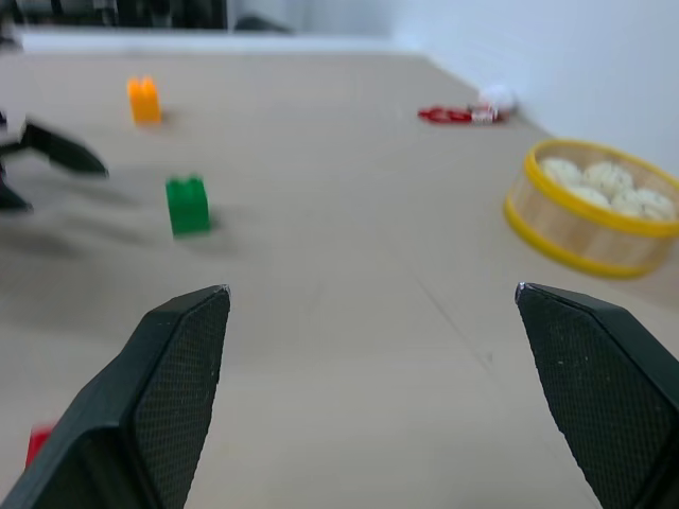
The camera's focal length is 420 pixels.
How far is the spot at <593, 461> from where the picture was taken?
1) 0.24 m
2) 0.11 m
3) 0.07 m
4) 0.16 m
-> 3) 0.07 m
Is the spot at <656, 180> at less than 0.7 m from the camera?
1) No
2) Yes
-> 2) Yes
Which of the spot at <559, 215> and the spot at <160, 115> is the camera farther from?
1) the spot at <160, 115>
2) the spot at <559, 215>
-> 1) the spot at <160, 115>
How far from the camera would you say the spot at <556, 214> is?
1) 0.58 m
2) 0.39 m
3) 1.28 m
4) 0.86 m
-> 2) 0.39 m
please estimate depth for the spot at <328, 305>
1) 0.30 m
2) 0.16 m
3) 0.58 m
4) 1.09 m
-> 1) 0.30 m
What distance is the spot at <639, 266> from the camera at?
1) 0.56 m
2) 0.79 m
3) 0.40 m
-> 3) 0.40 m
